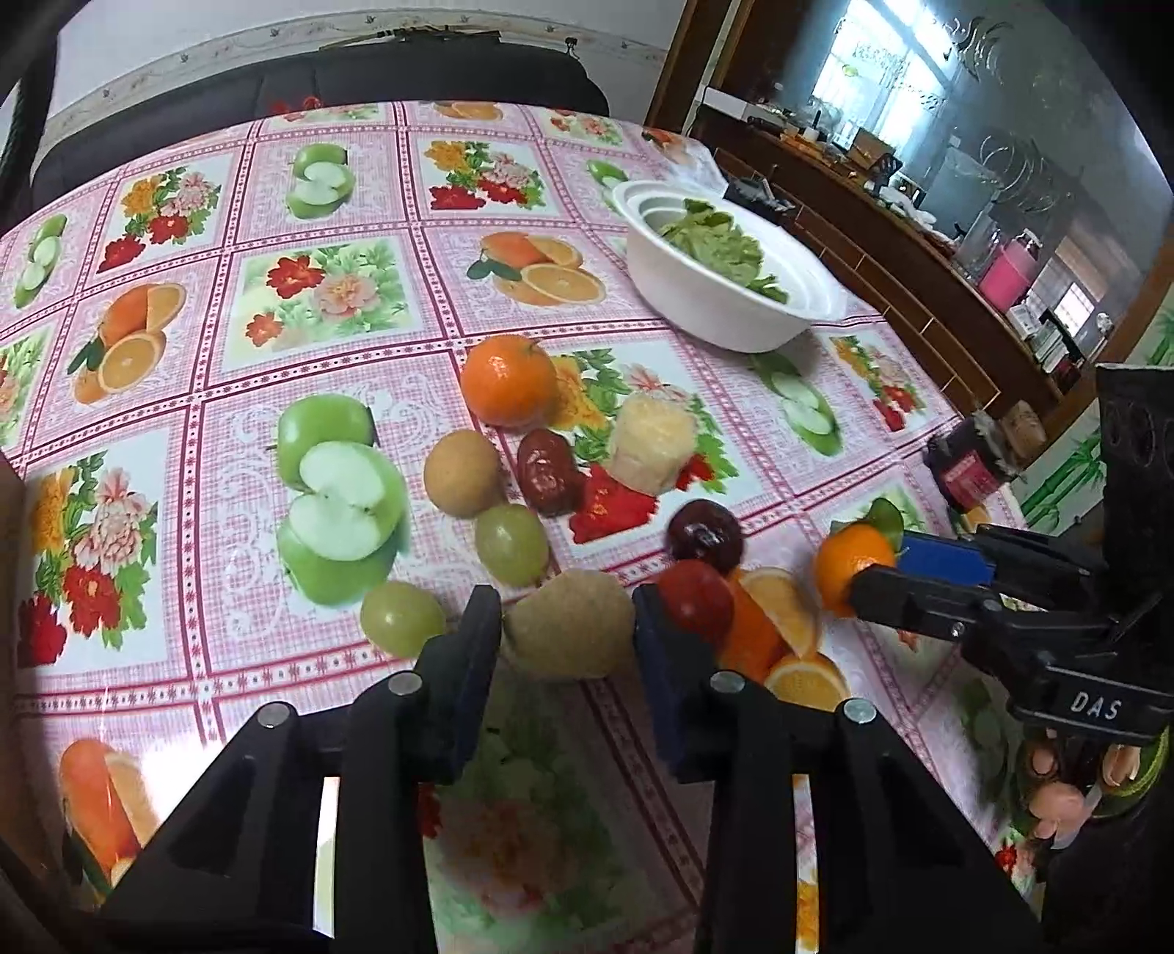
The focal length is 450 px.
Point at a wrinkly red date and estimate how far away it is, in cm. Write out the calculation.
Location: (545, 470)
Opposite edges: (528, 433), (568, 514)
Apparent size = √((568 − 528)² + (514 − 433)²) = 90 px
Real size ≈ 3.2 cm
Distance = focal length × real size / apparent size = 450 × 3.2 / 90 = 16.0 cm
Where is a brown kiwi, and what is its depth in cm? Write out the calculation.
Location: (463, 472)
Opposite edges: (427, 494), (499, 454)
Apparent size = √((499 − 427)² + (494 − 454)²) = 82 px
Real size ≈ 2.7 cm
Distance = focal length × real size / apparent size = 450 × 2.7 / 82 = 14.8 cm
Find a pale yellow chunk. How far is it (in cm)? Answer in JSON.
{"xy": [654, 441], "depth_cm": 16.0}
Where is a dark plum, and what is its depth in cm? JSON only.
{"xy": [706, 534], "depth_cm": 14.8}
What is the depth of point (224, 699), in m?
0.097
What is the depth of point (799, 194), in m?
0.788
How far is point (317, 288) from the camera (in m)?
0.195
